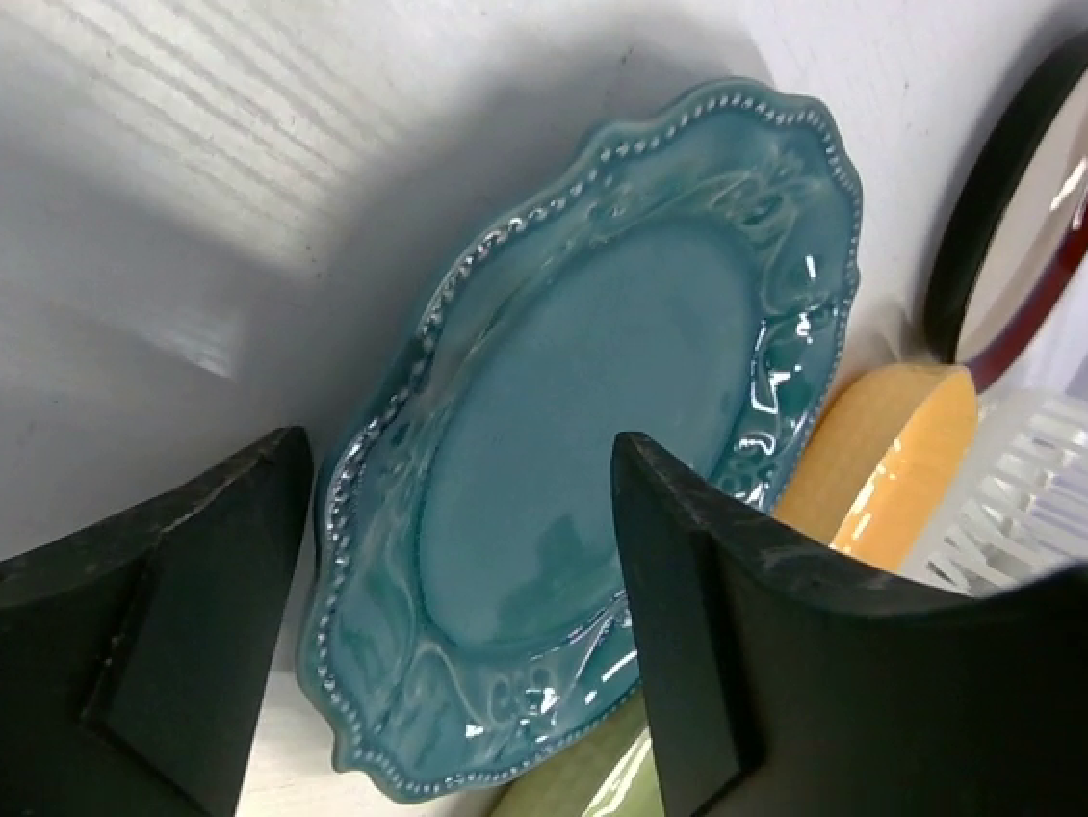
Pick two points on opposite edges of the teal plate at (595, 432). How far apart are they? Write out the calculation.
True size: about 18.7 cm
Opposite edges: (342, 772), (811, 98)
Apparent size = sqrt((811 - 342)^2 + (772 - 98)^2) = 821 px
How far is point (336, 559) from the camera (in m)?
0.141
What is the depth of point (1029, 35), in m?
0.310
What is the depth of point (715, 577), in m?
0.081
